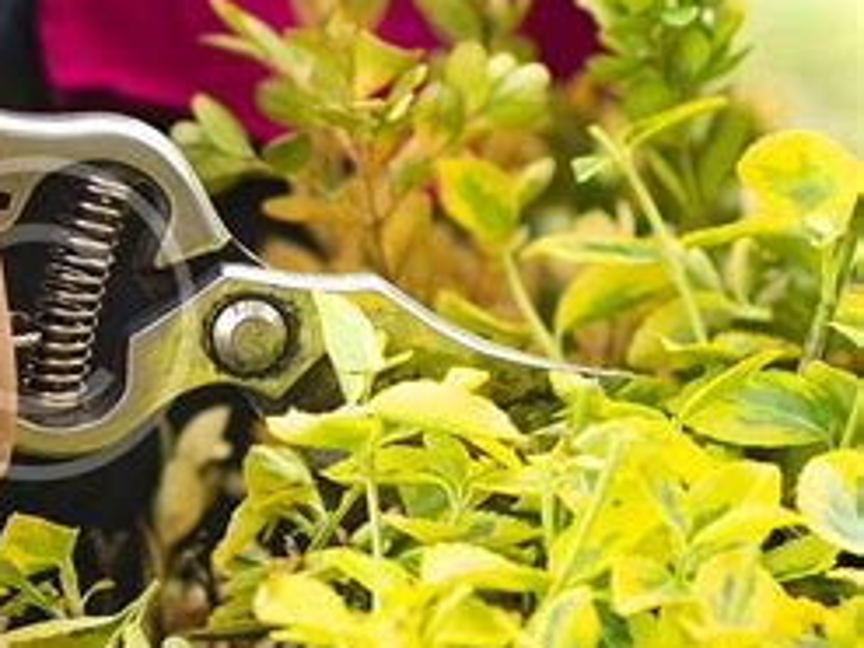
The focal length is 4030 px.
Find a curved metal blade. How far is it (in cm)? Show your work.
Position in the image: (438, 320)
Edges: (274, 271), (620, 380)
Size in pixels = sqrt((620 - 274)^2 + (380 - 271)^2) = 363 px
Actual size: about 5.9 cm
Depth = focal length * actual size / size in pixels = 4030 * 5.9 / 363 = 65.5 cm
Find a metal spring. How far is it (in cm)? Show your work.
Position in the image: (75, 292)
Edges: (47, 408), (106, 176)
Size in pixels = sqrt((106 - 47)^2 + (408 - 176)^2) = 239 px
Actual size: about 3.8 cm
Depth = focal length * actual size / size in pixels = 4030 * 3.8 / 239 = 64.1 cm
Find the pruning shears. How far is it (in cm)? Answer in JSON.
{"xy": [82, 295], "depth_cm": 64.6}
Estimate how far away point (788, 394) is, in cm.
62.1
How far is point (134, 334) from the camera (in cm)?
65.2
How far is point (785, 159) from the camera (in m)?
0.641
